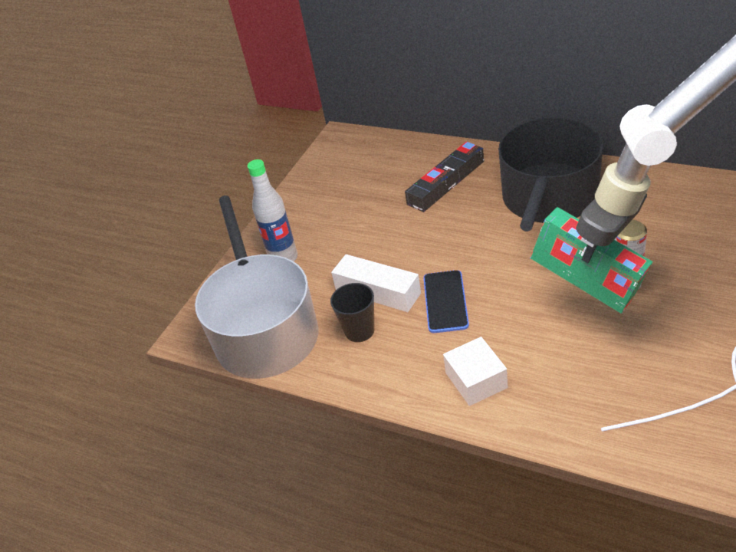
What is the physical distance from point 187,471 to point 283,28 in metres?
1.934

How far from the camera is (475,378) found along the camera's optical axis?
129.2 cm

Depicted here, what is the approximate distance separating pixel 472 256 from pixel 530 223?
19.3 centimetres

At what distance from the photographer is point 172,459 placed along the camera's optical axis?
7.845ft

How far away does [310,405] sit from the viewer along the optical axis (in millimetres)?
1391

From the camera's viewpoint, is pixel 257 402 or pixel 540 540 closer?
pixel 540 540

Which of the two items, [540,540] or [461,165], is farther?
[540,540]

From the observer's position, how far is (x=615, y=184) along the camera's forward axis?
44.88 inches

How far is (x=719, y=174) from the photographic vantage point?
1634 millimetres

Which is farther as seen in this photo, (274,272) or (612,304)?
(274,272)

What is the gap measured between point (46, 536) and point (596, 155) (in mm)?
1779

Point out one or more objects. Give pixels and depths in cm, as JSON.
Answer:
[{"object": "box", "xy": [475, 371], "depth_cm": 130.2}, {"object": "pot", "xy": [256, 308], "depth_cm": 155.1}]

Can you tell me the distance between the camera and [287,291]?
153.7 cm

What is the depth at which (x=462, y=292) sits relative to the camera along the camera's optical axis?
1493 millimetres

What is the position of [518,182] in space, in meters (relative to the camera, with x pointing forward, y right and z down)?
(1.569, 0.290, -0.181)

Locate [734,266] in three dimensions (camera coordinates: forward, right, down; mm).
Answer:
(1448, 651, -17)

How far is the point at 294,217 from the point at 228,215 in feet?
0.708

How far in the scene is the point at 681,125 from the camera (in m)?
1.078
